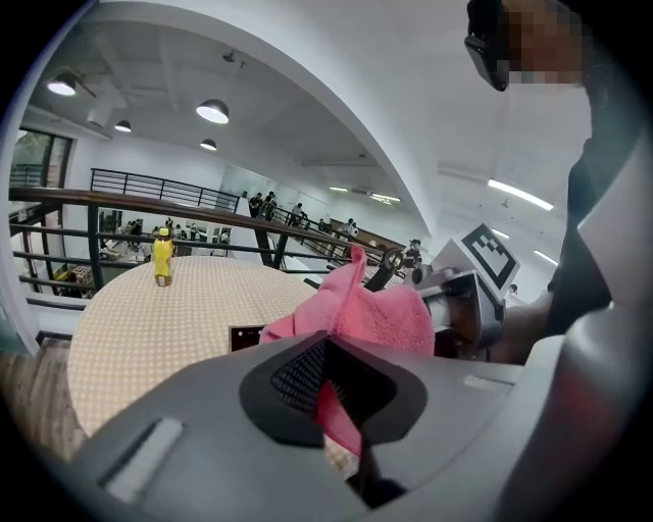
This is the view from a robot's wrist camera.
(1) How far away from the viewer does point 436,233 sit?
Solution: 5.94 meters
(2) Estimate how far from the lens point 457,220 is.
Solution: 5.35 meters
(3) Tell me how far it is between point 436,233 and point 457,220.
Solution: 1.12 meters
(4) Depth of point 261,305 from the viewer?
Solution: 0.62 meters
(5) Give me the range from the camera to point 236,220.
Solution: 1.02 meters
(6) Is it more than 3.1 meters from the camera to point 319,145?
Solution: yes
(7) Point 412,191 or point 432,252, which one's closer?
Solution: point 412,191
